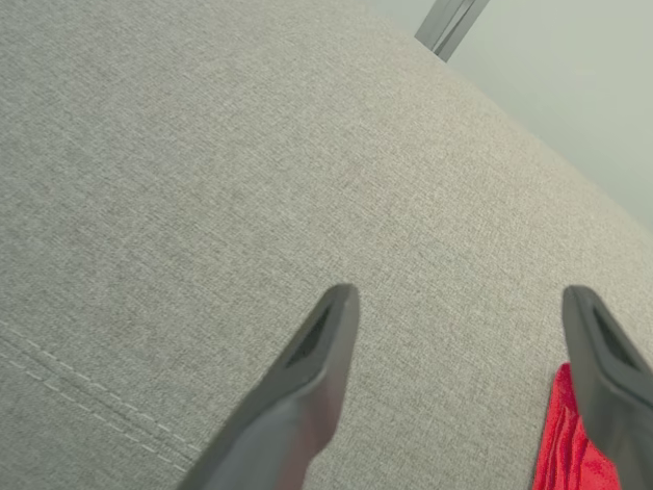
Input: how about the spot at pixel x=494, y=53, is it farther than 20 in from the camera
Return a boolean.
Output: True
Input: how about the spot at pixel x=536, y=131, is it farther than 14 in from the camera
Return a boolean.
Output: True
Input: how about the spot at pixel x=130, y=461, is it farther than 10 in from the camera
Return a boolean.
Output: False
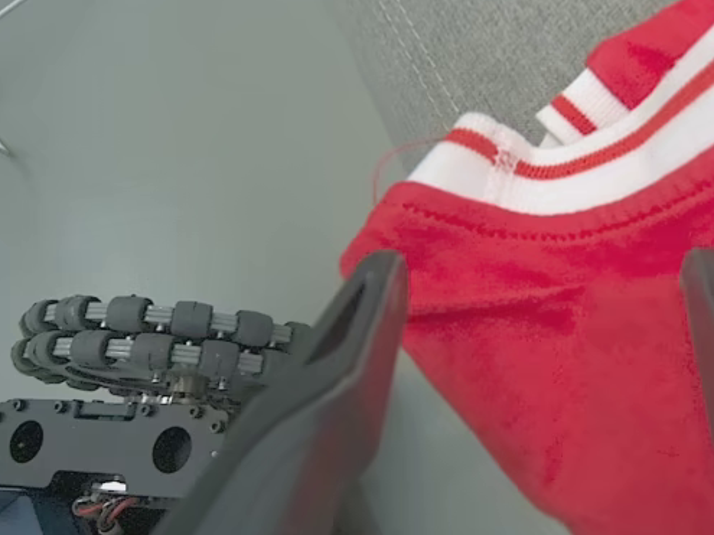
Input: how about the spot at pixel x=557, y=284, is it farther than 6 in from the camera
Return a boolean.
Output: False
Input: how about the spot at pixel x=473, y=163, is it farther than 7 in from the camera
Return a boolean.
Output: False
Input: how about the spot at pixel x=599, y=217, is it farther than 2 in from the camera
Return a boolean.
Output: True
